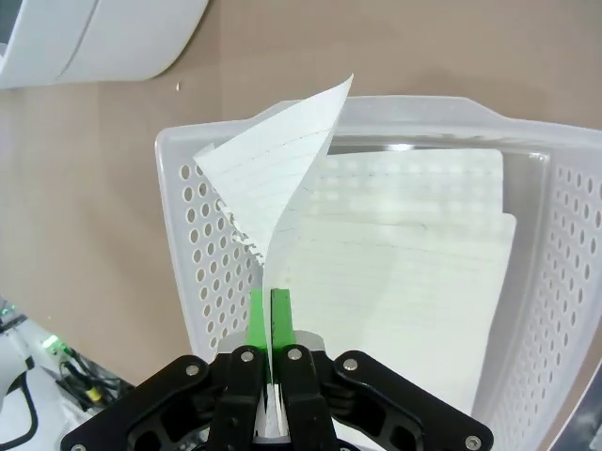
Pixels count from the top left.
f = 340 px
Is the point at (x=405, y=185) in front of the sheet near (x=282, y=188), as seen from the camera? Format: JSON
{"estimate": false}
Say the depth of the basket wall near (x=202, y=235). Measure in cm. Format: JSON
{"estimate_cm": 19.2}
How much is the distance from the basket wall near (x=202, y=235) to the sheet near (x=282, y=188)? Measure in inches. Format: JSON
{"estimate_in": 3.4}
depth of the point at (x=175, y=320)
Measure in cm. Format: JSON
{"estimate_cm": 30.9}
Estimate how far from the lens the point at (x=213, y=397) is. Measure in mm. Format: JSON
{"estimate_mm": 95}
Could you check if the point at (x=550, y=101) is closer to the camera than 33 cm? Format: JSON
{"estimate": true}
